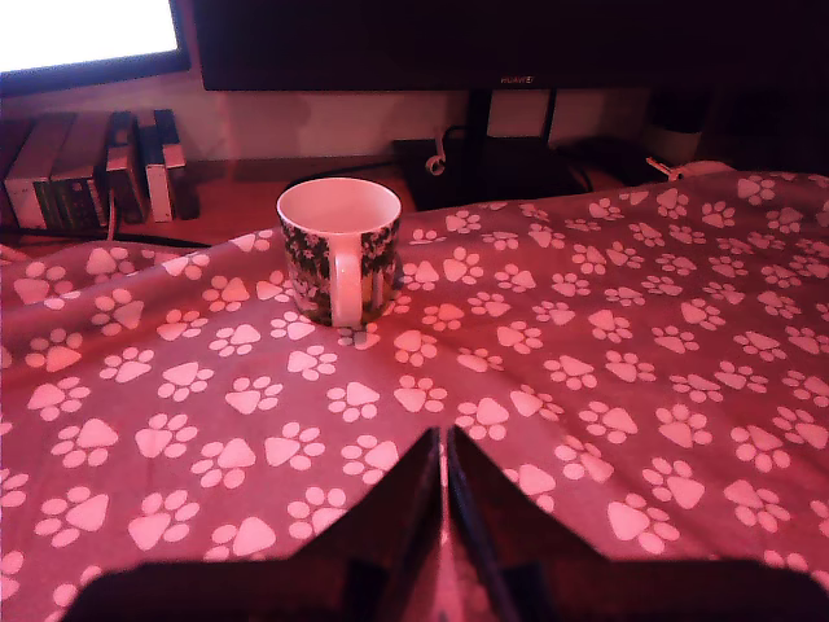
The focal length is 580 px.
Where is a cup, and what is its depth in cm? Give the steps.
Pixel: (341, 220)
Endpoints: (330, 324), (341, 178)
Apparent size = √((341 - 330)² + (324 - 178)²) = 146 px
True size ≈ 10.6 cm
Depth = focal length · true size / apparent size = 580 · 10.6 / 146 = 42.1 cm
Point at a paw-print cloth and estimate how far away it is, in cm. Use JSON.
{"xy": [626, 342], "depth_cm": 41.3}
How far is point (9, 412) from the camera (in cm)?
33.1
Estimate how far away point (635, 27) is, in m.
0.512
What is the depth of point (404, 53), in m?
0.490
